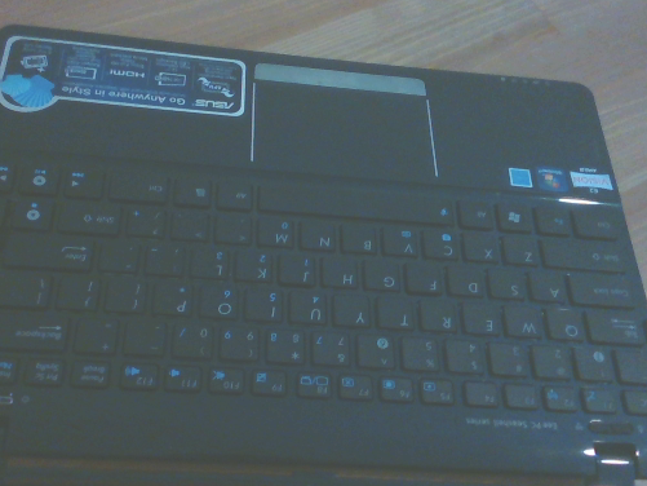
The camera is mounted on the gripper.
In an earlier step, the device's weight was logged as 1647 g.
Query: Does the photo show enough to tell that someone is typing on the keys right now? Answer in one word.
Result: No
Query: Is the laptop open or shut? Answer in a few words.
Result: It is open
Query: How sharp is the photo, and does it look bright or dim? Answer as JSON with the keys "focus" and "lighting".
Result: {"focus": "slightly blurry", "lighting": "dim"}
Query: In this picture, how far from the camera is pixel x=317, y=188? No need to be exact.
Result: 354 mm.
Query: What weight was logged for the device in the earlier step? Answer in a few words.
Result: 1647 g
